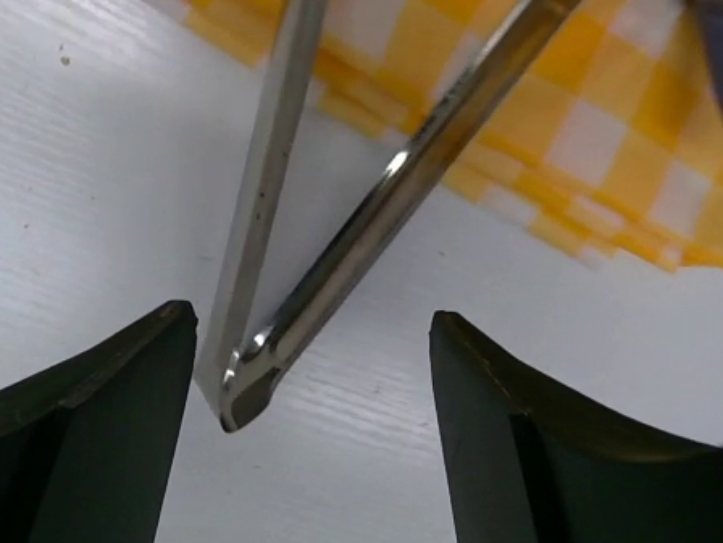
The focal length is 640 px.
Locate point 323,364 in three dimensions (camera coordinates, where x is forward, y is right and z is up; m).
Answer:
(0.259, -0.016, -0.037)

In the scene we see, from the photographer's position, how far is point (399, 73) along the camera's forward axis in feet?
0.676

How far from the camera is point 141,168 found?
21.2cm

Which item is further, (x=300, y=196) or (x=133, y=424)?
(x=300, y=196)

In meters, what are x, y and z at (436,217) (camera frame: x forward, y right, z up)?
(0.246, 0.029, 0.021)

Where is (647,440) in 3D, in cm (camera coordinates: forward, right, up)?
(7.6, 3.4, -2.0)

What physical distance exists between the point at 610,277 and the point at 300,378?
13.9cm

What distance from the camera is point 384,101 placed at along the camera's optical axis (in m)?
0.211

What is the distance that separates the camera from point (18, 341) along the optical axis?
0.736ft

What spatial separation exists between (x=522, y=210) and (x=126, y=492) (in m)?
0.185

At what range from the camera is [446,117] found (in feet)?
0.715

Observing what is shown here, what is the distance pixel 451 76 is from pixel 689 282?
0.156 metres

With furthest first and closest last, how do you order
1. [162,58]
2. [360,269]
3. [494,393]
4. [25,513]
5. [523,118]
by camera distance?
[360,269], [523,118], [162,58], [494,393], [25,513]

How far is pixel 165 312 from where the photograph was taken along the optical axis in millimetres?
137

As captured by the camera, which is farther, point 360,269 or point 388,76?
point 360,269

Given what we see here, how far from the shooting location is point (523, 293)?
0.269 metres

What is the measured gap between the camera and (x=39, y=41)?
19.0 centimetres

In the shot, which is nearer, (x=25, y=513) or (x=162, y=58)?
(x=25, y=513)

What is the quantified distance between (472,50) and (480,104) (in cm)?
1.8

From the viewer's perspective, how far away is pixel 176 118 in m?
0.208

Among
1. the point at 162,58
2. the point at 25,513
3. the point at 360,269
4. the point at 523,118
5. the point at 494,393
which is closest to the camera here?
the point at 25,513

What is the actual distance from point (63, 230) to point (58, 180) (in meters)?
0.018

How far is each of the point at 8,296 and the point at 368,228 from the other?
0.131 metres
